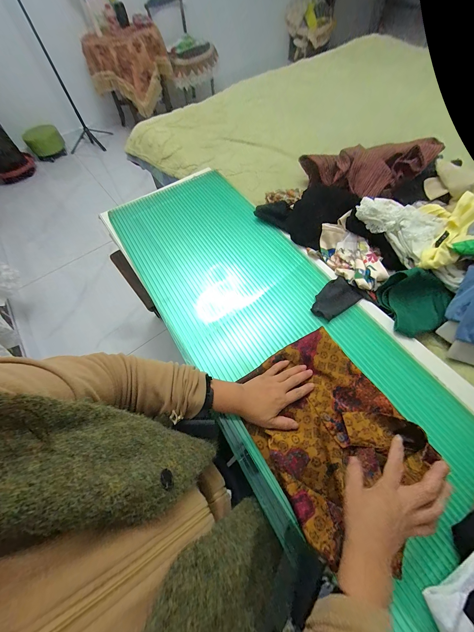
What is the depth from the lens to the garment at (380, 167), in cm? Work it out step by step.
Edge pixels: (299, 162), (444, 147)
True size across the view ≈ 47.0 cm
Size in the image = √((444 − 299)² + (162 − 147)²) = 146 px
Focal length ≈ 230 px
Distance from the camera = focal length × true size / size in the image = 230 × 47.0 / 146 = 74.0 cm
